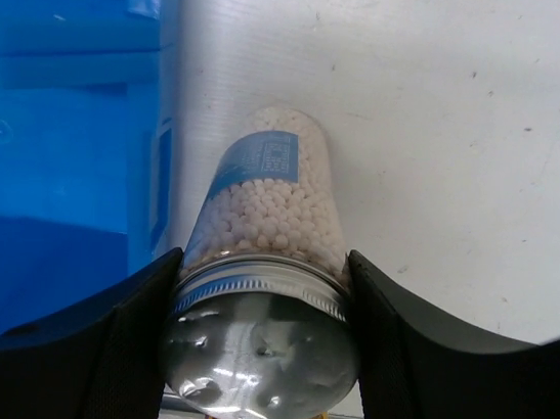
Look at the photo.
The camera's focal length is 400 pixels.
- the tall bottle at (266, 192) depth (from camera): 6 in
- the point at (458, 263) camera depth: 12 in
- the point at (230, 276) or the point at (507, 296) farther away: The point at (507, 296)
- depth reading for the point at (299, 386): 4 in
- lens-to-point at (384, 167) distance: 10 in
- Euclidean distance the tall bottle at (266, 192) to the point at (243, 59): 5 in
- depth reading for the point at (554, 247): 11 in
